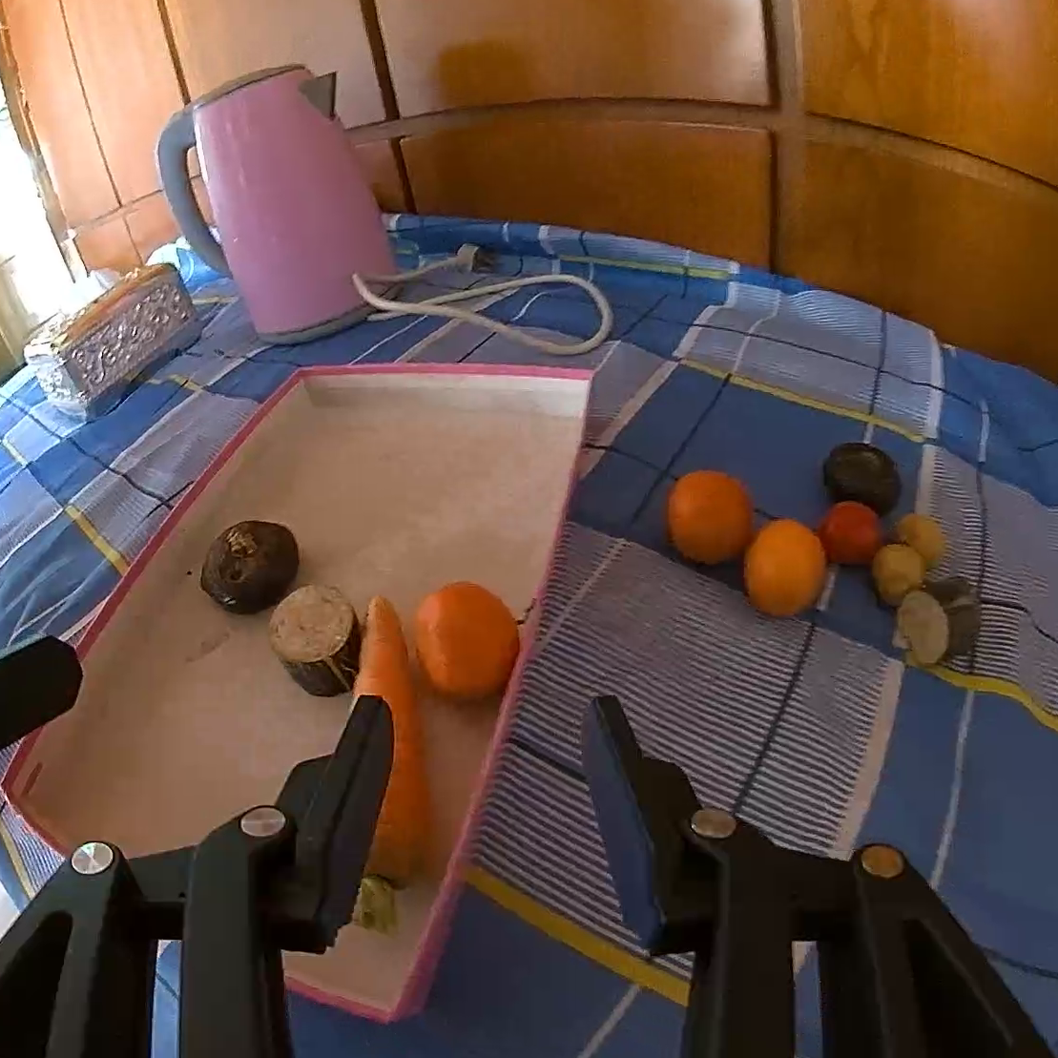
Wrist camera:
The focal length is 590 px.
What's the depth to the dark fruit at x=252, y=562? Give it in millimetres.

~242 mm.

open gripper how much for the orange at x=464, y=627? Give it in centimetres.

~3.5 cm.

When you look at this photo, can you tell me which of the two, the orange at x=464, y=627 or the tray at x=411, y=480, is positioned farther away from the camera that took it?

The tray.

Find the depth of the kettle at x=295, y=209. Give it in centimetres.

~39.3 cm.

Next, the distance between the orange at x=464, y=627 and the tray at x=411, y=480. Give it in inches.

~5.1 in.

